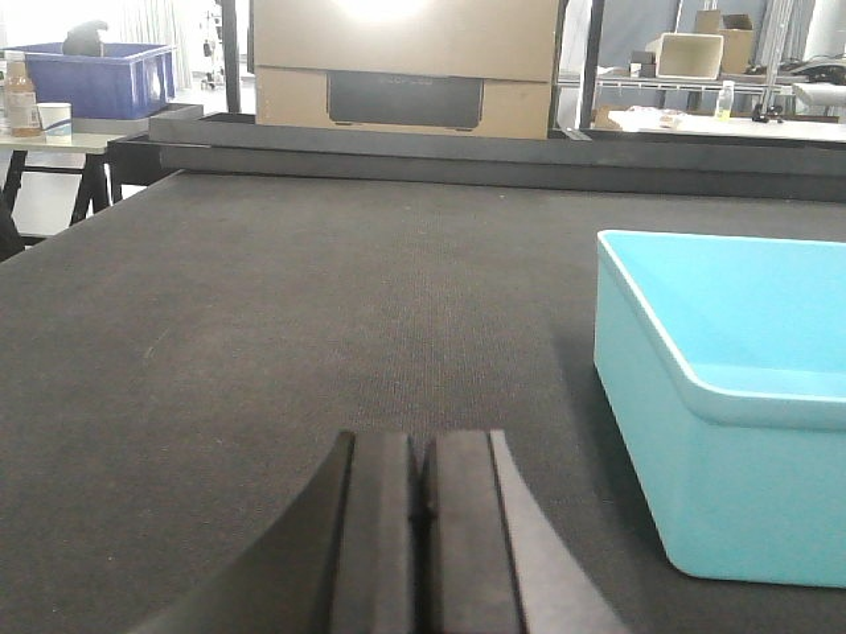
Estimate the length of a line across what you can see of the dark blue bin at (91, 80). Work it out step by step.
Physical size ≈ 13.7 cm
Edge pixels: (91, 56), (91, 119)
Size in pixels = 119 − 56 = 63 px
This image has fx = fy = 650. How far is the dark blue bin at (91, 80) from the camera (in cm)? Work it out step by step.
Distance from the camera = focal length × physical size ÷ size in pixels = 650 × 13.7 ÷ 63 = 141.3 cm
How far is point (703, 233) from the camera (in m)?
0.836
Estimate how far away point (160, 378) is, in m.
0.440
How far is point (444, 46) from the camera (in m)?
0.973
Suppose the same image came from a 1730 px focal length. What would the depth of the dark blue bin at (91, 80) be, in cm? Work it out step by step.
Distance from the camera = focal length × physical size ÷ size in pixels = 1730 × 13.7 ÷ 63 = 376.2 cm
